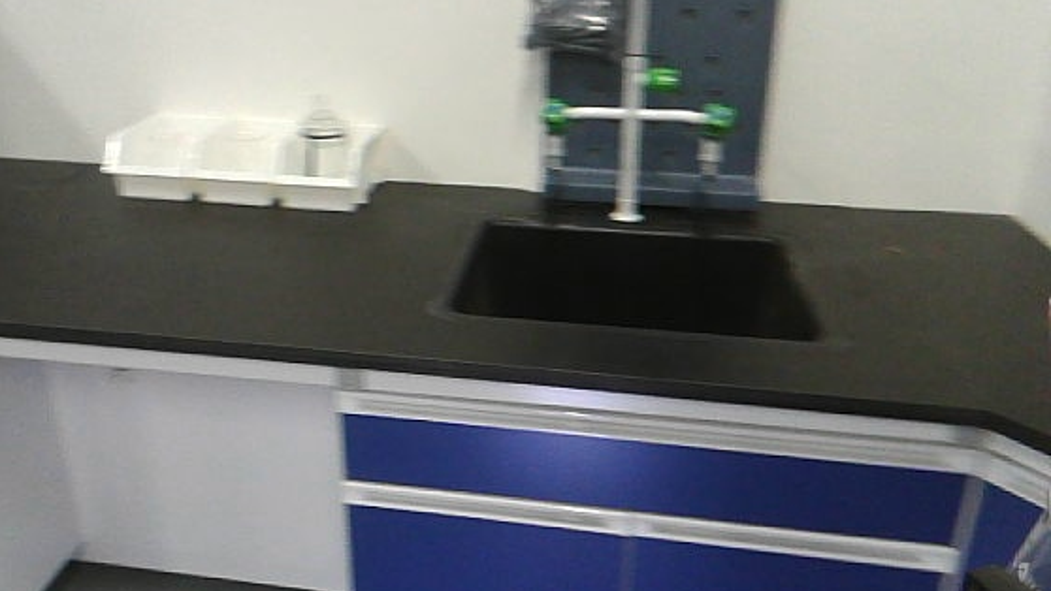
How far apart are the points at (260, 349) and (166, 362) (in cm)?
14.3
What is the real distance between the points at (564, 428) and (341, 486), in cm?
32.4
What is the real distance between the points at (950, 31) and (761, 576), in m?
1.015
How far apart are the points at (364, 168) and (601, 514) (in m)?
0.904
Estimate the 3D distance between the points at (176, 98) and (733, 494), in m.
1.300
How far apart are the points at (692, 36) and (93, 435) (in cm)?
132.3
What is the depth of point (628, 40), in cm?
165.0
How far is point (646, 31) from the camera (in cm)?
163.6
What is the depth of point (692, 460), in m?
1.204
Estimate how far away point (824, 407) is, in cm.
116.3
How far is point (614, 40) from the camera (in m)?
1.651
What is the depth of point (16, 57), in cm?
186.4
